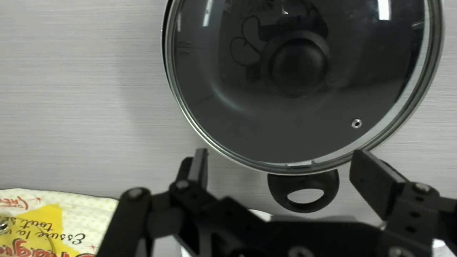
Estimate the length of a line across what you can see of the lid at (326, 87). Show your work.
Real size ≈ 25.0 cm
Edge pixels: (170, 87), (429, 87)
Apparent size = 429 − 170 = 259 px
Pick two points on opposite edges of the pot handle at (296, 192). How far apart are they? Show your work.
Real size ≈ 8.5 cm
Edge pixels: (271, 194), (338, 190)
Apparent size = √((338 − 271)² + (194 − 190)²) = 67 px
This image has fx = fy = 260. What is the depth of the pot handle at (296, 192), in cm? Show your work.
Distance = focal length × real size / apparent size = 260 × 8.5 / 67 = 33.0 cm
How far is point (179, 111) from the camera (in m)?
0.41
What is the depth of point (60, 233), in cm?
52.7
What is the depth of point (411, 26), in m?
0.24
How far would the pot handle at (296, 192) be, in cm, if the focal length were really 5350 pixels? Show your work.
Distance = focal length × real size / apparent size = 5350 × 8.5 / 67 = 678.7 cm
